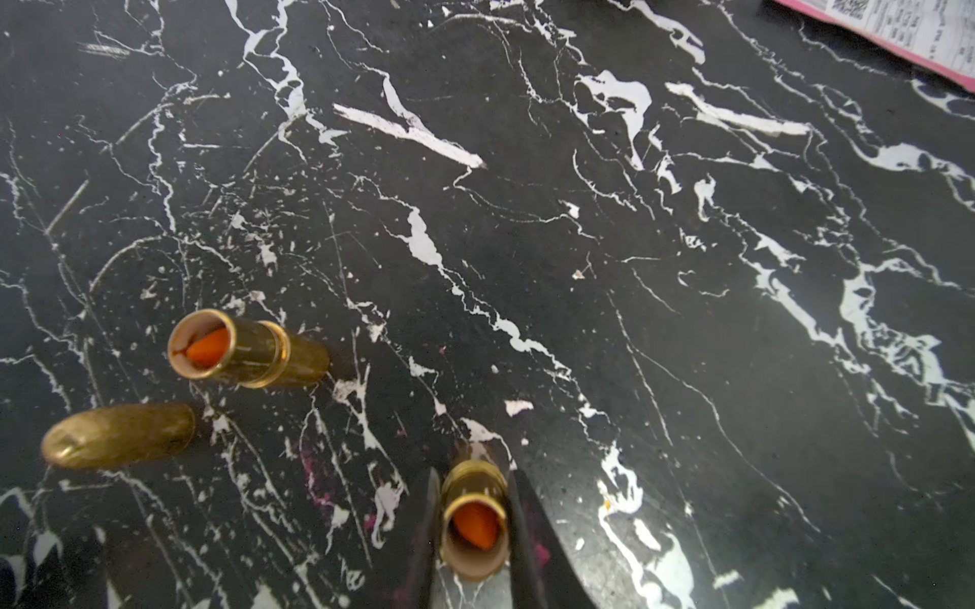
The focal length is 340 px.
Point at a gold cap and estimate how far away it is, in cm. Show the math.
Position in the image: (118, 435)
Endpoints: (115, 405), (125, 465)
Apparent size = sqrt((125 - 115)^2 + (465 - 405)^2) = 61 px
True size ≈ 1.9 cm
Depth = focal length * true size / apparent size = 340 * 1.9 / 61 = 10.6 cm
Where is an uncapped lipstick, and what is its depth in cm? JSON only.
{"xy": [475, 518], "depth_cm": 8.2}
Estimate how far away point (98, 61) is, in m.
0.172
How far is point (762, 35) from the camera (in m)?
0.184
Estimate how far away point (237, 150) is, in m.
0.162
